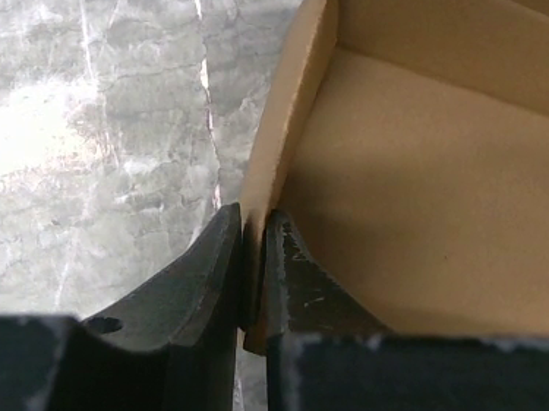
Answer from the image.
The side of the gripper that the cardboard box at (505, 135) is on is the right.
Along the tool axis, the cardboard box at (505, 135) sits beyond the tool tip by 5 centimeters.
